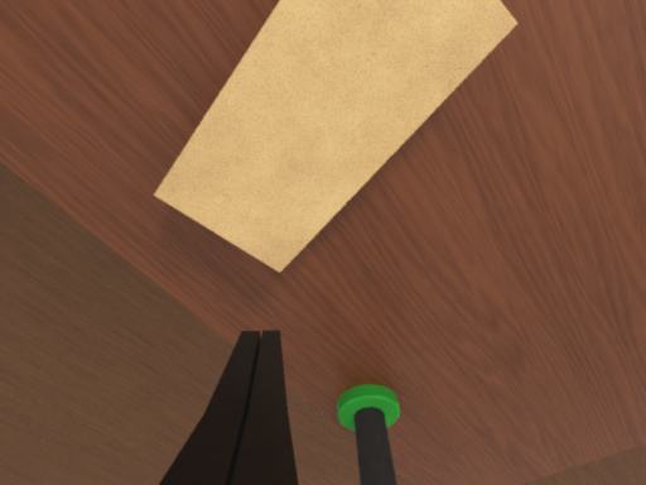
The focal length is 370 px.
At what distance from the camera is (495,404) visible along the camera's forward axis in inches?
22.10

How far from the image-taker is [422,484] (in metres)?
0.690

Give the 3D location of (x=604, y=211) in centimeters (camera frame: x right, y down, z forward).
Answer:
(29.1, -3.2, 38.4)

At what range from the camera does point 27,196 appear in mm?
1343

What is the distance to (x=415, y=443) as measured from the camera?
0.614 meters

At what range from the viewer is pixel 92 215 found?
37.0 centimetres

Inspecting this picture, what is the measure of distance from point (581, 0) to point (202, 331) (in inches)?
68.60

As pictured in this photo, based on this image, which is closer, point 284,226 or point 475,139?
point 284,226

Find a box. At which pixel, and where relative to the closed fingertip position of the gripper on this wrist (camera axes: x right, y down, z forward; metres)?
(322, 113), offset (0.016, -0.116, 0.159)

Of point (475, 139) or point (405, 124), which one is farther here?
point (475, 139)

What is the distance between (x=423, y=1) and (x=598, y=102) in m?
0.207

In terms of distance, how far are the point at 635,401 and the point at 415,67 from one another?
634 mm

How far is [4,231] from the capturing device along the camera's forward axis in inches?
55.86

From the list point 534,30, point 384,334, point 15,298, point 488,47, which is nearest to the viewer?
point 488,47

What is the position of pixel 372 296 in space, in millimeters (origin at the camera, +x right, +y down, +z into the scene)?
(59, 63, 438)

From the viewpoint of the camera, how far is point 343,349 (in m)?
0.486

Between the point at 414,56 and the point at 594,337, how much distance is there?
457mm

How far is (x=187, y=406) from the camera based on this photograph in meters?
2.037
